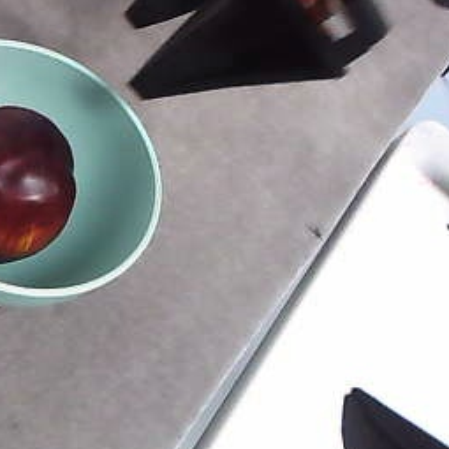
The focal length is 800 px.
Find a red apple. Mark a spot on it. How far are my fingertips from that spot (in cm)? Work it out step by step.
Where the fingertips would meet: pixel (139, 415), depth ≈ 12.3 cm
Red apple: pixel (7, 187), depth ≈ 31.6 cm
Forward = object depth - fingertip depth = 31.6 - 12.3 = 19.3 cm
Right of the fingertips ≈ -5.1 cm
Down from the fingertips ≈ -4.4 cm
Distance = √(forward² + right² + down²) = √(19.3² + (-5.1)² + (-4.4)²) = 20.4 cm
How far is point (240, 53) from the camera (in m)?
0.319
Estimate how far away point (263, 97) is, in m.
0.485
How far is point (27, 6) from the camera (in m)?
0.440
